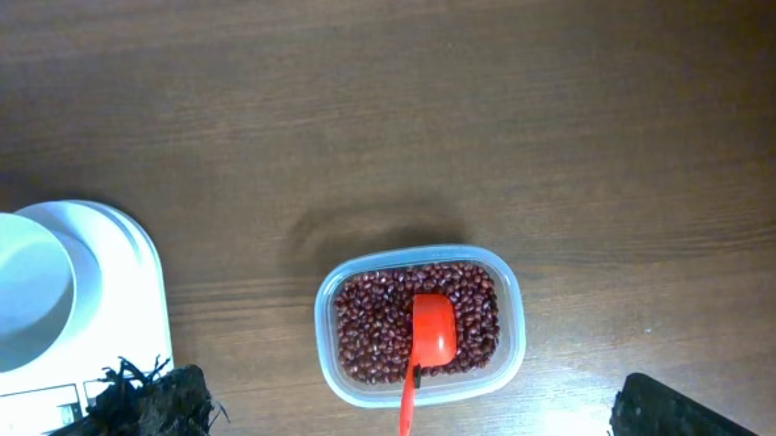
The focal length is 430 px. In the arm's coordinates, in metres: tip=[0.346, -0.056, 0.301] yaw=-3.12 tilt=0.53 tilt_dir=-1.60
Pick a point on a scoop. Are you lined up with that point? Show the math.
Scoop: at (434, 315)
Going straight down, the gripper lands at: (408, 309)
Error right in the image: about 0.020 m
Error up in the image: about -0.003 m
Image right, in the arm's axes = (cos(yaw), sin(yaw)) = (cos(-3.12), sin(-3.12)) = (-1.000, -0.022)
Image up, in the arm's axes = (-sin(yaw), cos(yaw)) = (0.022, -1.000)
Move = error right * image right + error up * image up = 0.020 * (-1.000, -0.022) + (-0.003) * (0.022, -1.000) = (-0.020, 0.003) m
Goal = tip + move = (0.346, -0.056) + (-0.020, 0.003) = (0.326, -0.053) m
Distance to move = sqrt((-0.020)^2 + 0.003^2) = 0.02022 m
Lined up (within 0.02 m)? 0.02022 >= 0.02, so no
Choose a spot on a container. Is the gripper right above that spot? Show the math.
Container: at (449, 388)
Going straight down, the gripper lands at: (408, 309)
Error right in the image: about 0.032 m
Error up in the image: about -0.060 m
Image right, in the arm's axes = (cos(yaw), sin(yaw)) = (cos(-3.12), sin(-3.12)) = (-1.000, -0.022)
Image up, in the arm's axes = (-sin(yaw), cos(yaw)) = (0.022, -1.000)
Move = error right * image right + error up * image up = 0.032 * (-1.000, -0.022) + (-0.060) * (0.022, -1.000) = (-0.033, 0.059) m
Goal = tip + move = (0.346, -0.056) + (-0.033, 0.059) = (0.313, 0.003) m
Distance to move = sqrt((-0.033)^2 + 0.059^2) = 0.068 m
Lined up (within 0.02 m)? 0.068 >= 0.02, so no
